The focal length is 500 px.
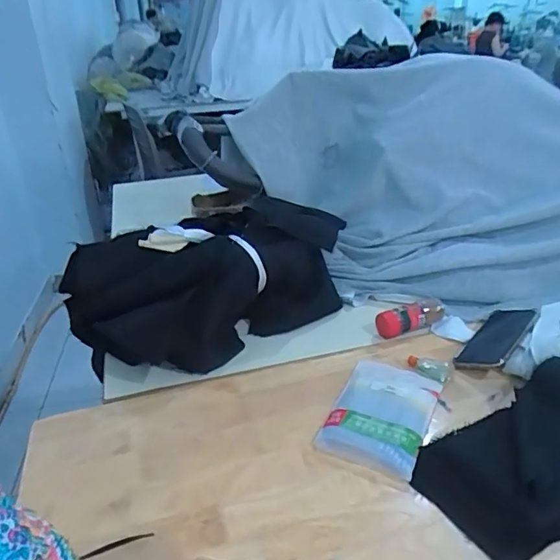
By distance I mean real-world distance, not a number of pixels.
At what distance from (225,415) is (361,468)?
190 millimetres

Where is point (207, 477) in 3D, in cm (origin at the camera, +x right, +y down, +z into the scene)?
(-8.1, 21.8, 55.5)

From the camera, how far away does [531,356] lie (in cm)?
65.7

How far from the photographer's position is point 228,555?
1.538 feet

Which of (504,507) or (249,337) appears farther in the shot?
(249,337)

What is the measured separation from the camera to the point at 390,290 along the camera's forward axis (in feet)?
2.878

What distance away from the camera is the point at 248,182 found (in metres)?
1.086

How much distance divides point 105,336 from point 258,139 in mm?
594

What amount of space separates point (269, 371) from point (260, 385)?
0.031 metres

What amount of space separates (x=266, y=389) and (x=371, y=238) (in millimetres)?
371

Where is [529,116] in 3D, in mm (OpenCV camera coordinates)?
(434, -285, 875)

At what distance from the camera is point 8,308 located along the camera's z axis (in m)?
2.275

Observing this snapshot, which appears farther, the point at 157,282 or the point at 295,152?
the point at 295,152

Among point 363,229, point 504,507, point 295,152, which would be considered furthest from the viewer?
point 295,152

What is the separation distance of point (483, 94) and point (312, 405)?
675 millimetres

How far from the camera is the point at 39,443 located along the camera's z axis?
2.011ft

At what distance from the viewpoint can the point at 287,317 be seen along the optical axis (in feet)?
2.644

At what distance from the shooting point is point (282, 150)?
113.7cm

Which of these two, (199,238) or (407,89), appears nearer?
(199,238)

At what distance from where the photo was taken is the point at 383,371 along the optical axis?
68.2 cm

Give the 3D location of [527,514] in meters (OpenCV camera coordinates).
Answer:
(0.236, 0.224, 0.479)

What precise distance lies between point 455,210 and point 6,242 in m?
2.144

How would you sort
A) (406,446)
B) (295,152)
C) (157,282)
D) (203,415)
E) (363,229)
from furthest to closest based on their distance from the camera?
(295,152)
(363,229)
(157,282)
(203,415)
(406,446)
